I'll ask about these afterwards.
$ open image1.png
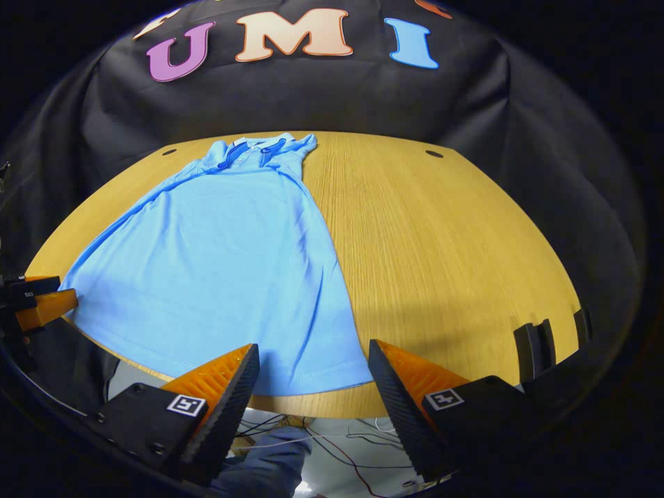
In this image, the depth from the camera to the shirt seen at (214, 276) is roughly 201 mm.
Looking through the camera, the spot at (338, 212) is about 288 mm away.
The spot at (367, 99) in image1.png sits 540 mm from the camera.
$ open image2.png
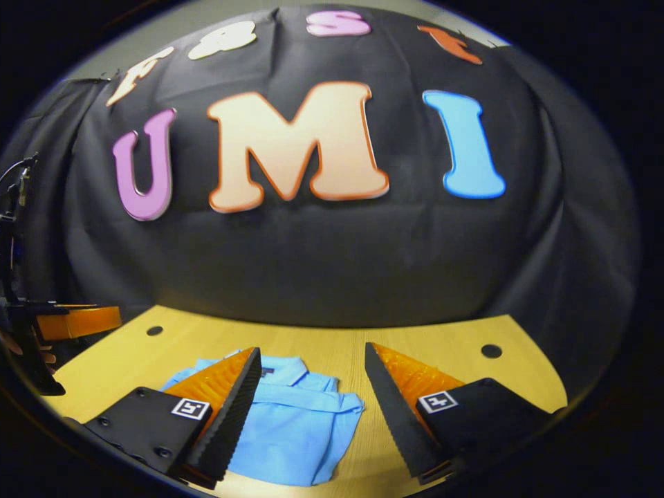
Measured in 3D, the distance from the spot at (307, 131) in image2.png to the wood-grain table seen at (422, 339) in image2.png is 541 mm.
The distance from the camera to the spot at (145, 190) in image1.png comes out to 331 mm.
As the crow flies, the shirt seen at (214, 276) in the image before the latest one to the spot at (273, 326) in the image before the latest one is 88 mm.
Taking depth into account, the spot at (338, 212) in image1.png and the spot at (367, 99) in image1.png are 557 mm apart.
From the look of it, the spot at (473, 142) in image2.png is 361 mm from the camera.
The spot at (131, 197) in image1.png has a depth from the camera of 311 mm.
